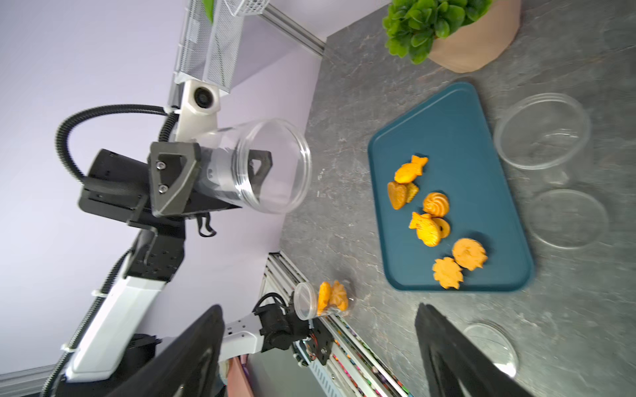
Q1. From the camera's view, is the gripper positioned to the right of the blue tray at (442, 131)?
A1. No.

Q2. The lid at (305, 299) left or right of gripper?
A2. left

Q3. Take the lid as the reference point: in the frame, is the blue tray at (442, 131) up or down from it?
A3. up

